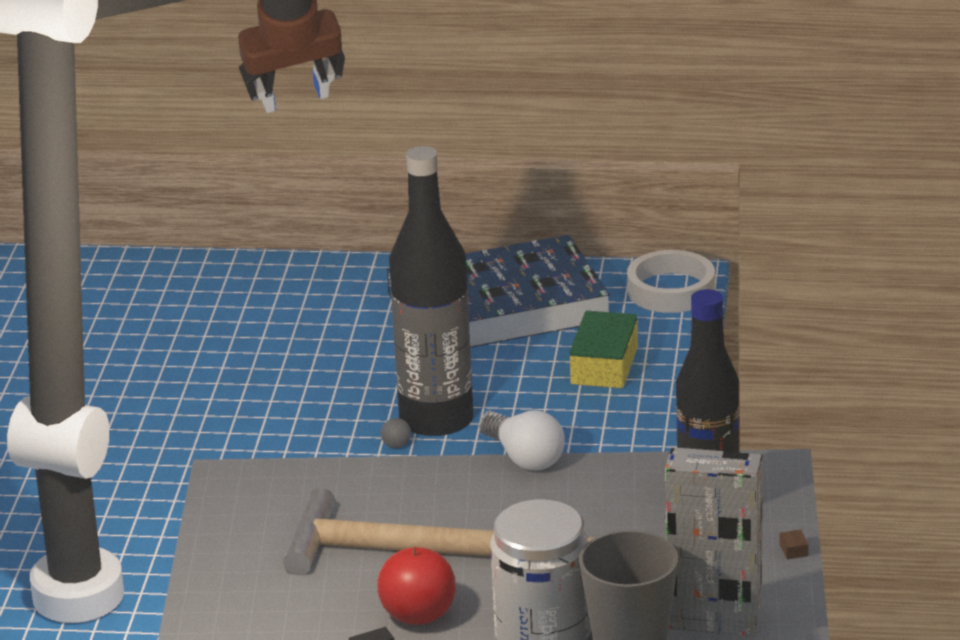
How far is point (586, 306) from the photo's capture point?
3509 mm

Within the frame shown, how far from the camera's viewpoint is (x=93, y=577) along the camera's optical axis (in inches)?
121.70

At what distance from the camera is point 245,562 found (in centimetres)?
316.3

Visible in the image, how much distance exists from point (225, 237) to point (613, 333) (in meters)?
0.509

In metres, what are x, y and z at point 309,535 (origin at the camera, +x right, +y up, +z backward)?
(-0.162, -0.204, -3.153)

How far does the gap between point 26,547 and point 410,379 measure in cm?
41.7

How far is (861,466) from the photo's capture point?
15.133ft

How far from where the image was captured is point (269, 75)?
3361mm

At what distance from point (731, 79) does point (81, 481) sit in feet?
9.188

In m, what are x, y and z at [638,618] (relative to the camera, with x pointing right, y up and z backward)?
(0.140, -0.264, -2.935)

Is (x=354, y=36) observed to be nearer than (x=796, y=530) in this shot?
No

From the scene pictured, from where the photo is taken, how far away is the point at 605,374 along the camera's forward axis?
11.157ft

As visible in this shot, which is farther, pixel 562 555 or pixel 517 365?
pixel 517 365

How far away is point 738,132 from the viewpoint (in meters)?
5.494

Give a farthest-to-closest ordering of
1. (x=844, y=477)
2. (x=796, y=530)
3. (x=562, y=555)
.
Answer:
(x=844, y=477), (x=796, y=530), (x=562, y=555)

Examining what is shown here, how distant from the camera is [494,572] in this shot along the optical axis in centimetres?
298.9

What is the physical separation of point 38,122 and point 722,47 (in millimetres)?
3005
